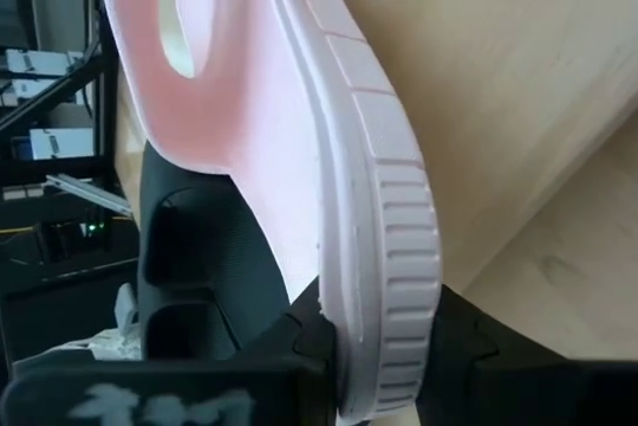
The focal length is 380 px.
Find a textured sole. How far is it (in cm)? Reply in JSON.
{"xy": [381, 268], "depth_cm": 7.3}
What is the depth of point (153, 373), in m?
0.04
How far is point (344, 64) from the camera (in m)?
0.09
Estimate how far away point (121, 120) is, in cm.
58.1
